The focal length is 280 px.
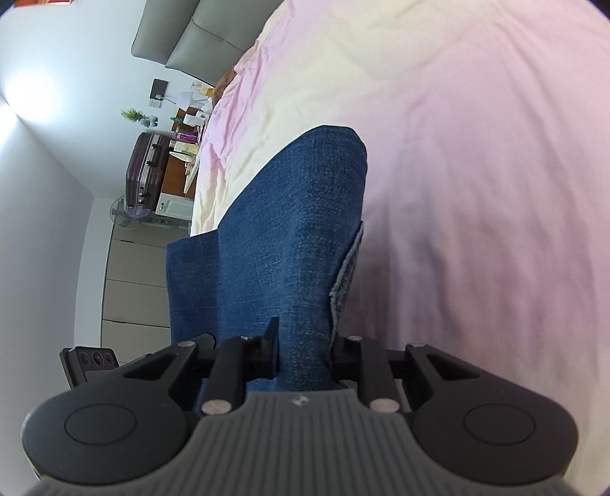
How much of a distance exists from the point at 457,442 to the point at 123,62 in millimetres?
1678

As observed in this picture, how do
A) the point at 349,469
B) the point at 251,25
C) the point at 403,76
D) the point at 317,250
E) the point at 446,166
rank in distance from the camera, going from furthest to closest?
the point at 251,25, the point at 403,76, the point at 446,166, the point at 317,250, the point at 349,469

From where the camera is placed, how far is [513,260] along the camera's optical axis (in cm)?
13.7

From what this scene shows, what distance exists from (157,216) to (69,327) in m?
1.544

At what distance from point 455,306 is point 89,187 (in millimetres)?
3208

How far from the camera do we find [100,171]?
200.0 cm

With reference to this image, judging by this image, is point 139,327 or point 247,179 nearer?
point 247,179

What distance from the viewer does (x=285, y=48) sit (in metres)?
0.435

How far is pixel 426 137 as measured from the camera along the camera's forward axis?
0.652ft

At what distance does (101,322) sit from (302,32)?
3.066 m

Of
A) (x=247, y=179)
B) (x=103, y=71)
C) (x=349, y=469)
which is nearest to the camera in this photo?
(x=349, y=469)

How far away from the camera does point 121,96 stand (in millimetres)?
1230

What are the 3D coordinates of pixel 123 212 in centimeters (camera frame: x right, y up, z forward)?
(-177.2, 42.9, 239.9)

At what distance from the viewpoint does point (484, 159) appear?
0.511ft

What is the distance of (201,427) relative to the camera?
47 mm

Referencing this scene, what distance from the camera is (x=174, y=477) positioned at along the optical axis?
33mm

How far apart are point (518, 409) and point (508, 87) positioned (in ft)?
0.654

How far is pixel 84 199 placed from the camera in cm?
229.9

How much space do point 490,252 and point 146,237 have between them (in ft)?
10.314

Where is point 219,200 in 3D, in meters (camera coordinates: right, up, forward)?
(-0.205, 0.135, 0.671)

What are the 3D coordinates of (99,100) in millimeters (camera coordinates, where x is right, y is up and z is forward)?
(-1245, 950, 1214)

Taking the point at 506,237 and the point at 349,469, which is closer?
the point at 349,469
